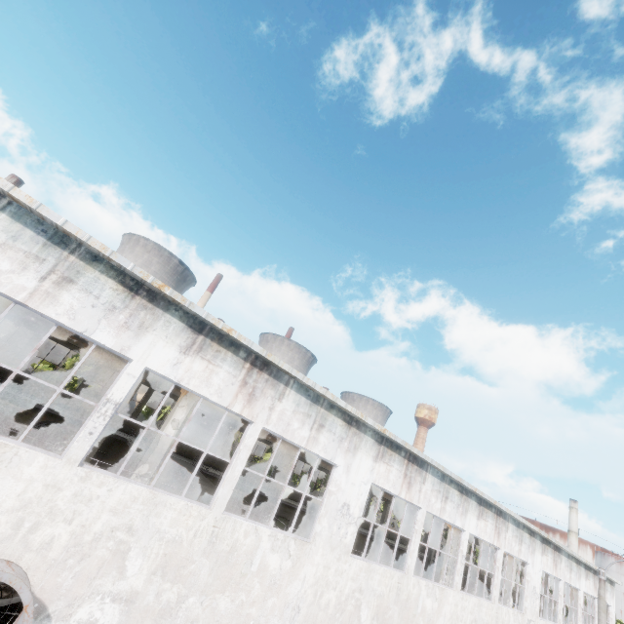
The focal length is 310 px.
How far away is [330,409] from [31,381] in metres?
21.0

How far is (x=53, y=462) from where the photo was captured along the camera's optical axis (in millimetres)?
7098

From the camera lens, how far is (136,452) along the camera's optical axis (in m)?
17.8

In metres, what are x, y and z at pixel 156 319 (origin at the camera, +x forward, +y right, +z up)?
(8.76, -4.37, -0.21)

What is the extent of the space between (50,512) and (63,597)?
1.88m

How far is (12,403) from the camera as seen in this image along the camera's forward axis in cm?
1988

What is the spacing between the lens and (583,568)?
81.4 ft

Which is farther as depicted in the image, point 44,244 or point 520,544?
point 520,544

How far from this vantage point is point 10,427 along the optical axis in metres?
19.7

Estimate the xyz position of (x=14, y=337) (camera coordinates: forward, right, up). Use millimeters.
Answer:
(70750, -67544, -5859)

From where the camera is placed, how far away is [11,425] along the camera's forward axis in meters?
19.7

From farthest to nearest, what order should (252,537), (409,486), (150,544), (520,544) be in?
(520,544)
(409,486)
(252,537)
(150,544)

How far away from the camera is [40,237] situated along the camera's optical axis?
7.49 meters

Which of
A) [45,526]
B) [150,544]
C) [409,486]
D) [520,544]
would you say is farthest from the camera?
[520,544]

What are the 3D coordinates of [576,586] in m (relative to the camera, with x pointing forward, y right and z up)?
(23.56, 19.99, -20.73)

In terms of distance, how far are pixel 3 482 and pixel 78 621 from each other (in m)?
3.61

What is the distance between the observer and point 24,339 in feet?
230

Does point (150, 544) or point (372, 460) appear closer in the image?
point (150, 544)

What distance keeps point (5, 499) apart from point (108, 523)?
2.16 meters

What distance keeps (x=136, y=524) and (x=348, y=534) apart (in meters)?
7.58

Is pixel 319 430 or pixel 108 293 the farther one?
pixel 319 430

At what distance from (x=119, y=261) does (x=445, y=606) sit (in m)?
19.6

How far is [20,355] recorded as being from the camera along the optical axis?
20.4 metres
